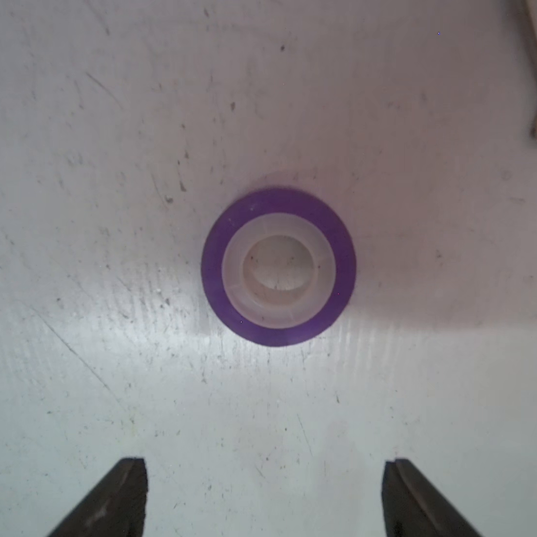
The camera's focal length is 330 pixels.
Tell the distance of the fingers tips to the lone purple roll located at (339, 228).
76 mm
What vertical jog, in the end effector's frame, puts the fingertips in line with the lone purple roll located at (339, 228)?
up 56 mm
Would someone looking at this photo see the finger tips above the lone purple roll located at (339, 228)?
no
